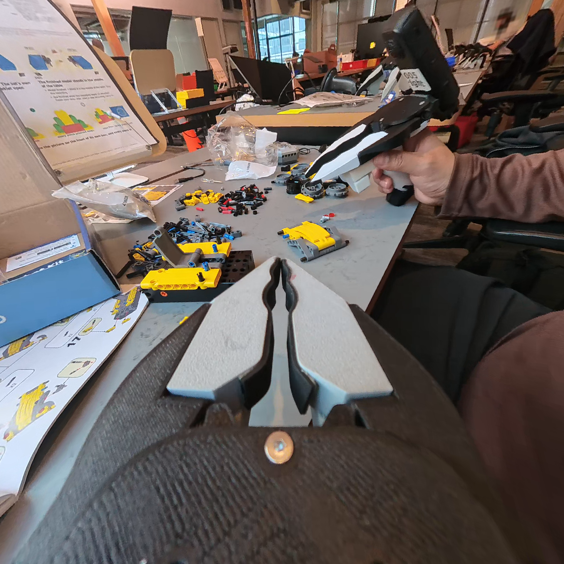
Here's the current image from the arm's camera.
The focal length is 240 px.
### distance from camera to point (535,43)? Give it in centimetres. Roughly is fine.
Maybe 184cm.

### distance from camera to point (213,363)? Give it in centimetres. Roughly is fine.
Estimated at 7cm.

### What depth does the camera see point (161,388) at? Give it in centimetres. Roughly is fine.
6cm, roughly.

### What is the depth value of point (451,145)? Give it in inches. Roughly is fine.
It's 52in away.

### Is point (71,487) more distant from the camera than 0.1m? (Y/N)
N

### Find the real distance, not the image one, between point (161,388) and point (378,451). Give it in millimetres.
approx 56mm

